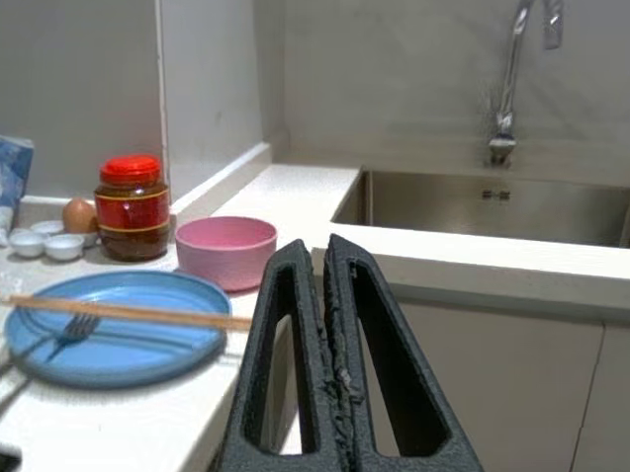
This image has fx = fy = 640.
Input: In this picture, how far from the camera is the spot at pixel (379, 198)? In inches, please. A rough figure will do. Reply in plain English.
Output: In camera coordinates, the spot at pixel (379, 198) has a depth of 52in.
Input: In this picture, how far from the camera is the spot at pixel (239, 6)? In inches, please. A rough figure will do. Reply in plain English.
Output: In camera coordinates, the spot at pixel (239, 6) has a depth of 40in.
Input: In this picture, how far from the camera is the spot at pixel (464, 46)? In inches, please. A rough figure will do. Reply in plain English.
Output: In camera coordinates, the spot at pixel (464, 46) has a depth of 51in.
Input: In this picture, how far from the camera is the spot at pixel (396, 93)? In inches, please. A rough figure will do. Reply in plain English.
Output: In camera coordinates, the spot at pixel (396, 93) has a depth of 53in.
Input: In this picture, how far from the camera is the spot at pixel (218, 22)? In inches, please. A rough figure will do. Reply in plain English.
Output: In camera coordinates, the spot at pixel (218, 22) has a depth of 37in.
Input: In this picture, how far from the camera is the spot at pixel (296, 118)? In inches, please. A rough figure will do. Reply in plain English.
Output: In camera coordinates, the spot at pixel (296, 118) has a depth of 55in.
